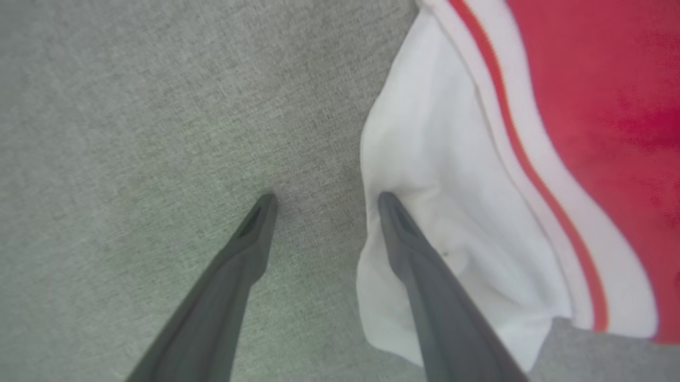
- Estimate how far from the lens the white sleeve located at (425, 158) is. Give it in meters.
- Approximately 0.095 meters.
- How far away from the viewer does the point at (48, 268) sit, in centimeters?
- Approximately 11.4 centimeters.
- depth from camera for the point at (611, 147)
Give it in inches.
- Approximately 3.4 inches.
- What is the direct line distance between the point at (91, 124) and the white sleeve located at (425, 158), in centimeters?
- Approximately 12.9 centimeters.
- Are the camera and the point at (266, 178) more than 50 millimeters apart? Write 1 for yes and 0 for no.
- 1
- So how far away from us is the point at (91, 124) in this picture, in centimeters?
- Approximately 9.9 centimeters.
